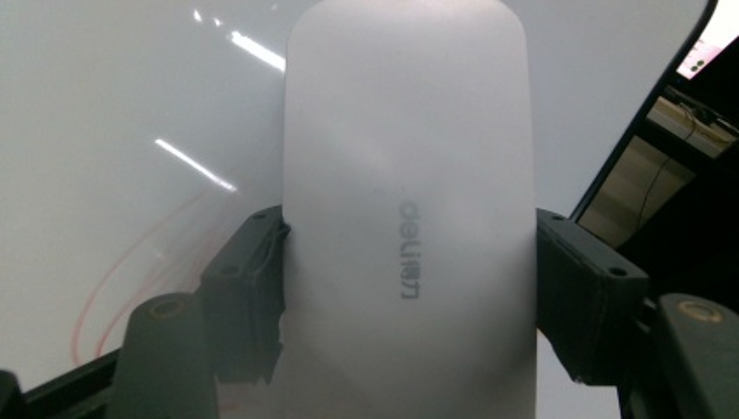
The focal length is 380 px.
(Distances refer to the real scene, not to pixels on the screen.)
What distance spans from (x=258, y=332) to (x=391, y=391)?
3.5 cm

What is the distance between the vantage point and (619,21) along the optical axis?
0.389ft

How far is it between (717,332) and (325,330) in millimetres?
70

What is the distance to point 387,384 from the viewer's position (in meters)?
0.086

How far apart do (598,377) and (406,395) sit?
3.9 centimetres

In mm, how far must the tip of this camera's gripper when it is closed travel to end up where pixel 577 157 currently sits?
61

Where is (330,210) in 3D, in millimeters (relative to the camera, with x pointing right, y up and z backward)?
(-9, 0, -88)

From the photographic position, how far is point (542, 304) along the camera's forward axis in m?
0.086

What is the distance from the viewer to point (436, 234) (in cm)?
8.7

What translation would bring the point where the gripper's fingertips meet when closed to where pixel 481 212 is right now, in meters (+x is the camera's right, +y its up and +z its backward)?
(0.017, 0.006, 0.025)

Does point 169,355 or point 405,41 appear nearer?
point 169,355

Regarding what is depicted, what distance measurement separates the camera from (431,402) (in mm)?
86

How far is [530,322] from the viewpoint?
0.287ft

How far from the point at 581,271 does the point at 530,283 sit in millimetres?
16

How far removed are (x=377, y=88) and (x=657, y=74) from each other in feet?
0.308

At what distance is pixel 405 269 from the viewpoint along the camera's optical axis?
87mm

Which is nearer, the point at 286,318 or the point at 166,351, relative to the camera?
the point at 166,351

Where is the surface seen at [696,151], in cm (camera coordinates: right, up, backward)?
(76.9, 13.6, -88.3)

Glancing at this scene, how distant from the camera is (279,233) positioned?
0.281 feet

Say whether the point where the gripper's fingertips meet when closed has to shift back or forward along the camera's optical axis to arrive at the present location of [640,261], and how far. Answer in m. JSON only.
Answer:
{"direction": "forward", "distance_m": 1.167}

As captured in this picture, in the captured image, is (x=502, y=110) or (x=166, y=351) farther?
(x=502, y=110)

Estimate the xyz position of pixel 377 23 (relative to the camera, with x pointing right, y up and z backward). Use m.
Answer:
(0.002, 0.045, -0.092)

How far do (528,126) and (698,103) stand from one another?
1801 mm

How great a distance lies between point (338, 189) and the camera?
88 millimetres

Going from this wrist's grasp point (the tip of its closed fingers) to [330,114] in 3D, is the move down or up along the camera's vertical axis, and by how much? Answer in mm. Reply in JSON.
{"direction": "up", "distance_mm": 29}
